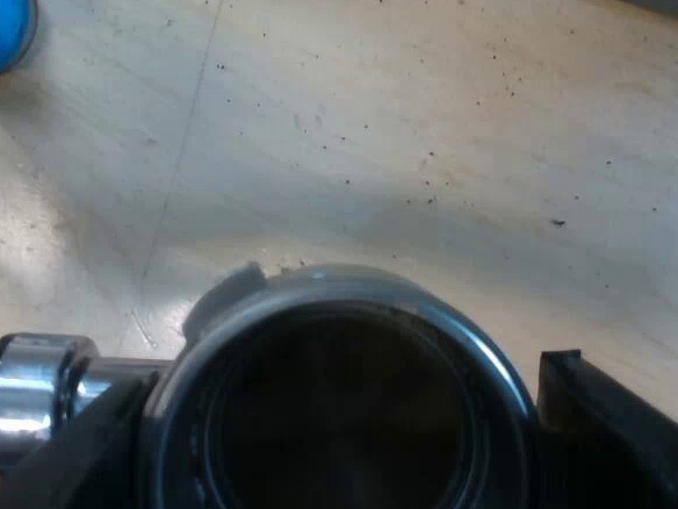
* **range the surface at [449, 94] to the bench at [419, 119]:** 1.4 cm
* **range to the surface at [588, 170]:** 25.9 cm
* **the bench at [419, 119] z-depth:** 26.5 cm
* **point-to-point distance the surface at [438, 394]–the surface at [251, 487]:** 3.5 cm
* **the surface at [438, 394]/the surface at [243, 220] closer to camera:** The surface at [438, 394]
